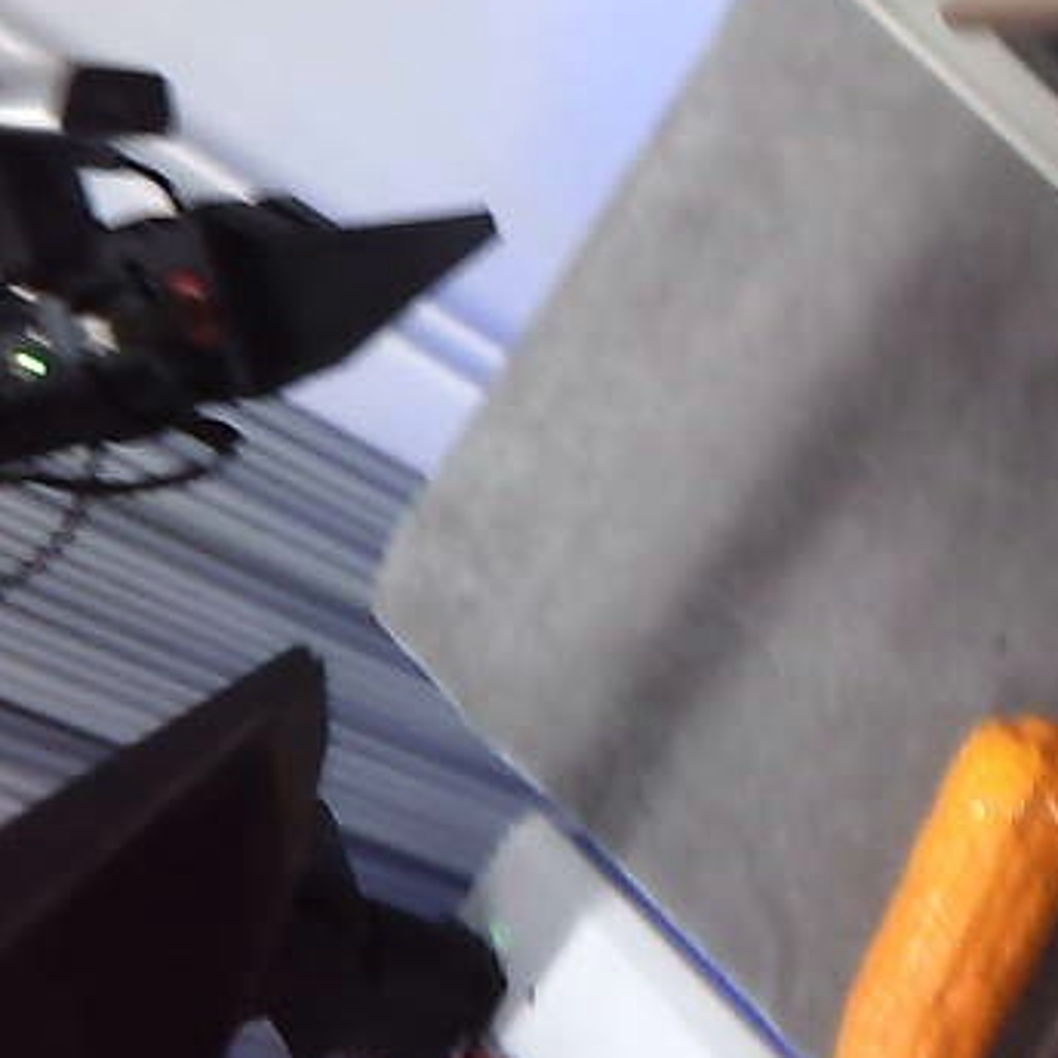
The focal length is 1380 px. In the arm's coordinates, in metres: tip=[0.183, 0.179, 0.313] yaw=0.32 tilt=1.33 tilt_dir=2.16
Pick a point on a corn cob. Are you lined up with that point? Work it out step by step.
Corn cob: pixel (964, 945)
Spot straight below the gripper: right of the image
Offset right in the image ≈ -0.154 m
Offset up in the image ≈ 0.110 m
Image right, in the arm's axes = (cos(yaw), sin(yaw)) = (cos(0.32), sin(0.32)) = (0.949, 0.315)
Image up, in the arm's axes = (-sin(yaw), cos(yaw)) = (-0.315, 0.949)
Move = offset right · image right + offset up · image up = -0.154 · (0.949, 0.315) + 0.110 · (-0.315, 0.949) = (-0.181, 0.056) m
New position = tip + move = (0.183, 0.179) + (-0.181, 0.056) = (0.002, 0.235) m
Distance to move = √((-0.181)² + 0.056²) = 0.189 m
Lined up (within 0.02 m)? 0.189 ≥ 0.02, so no
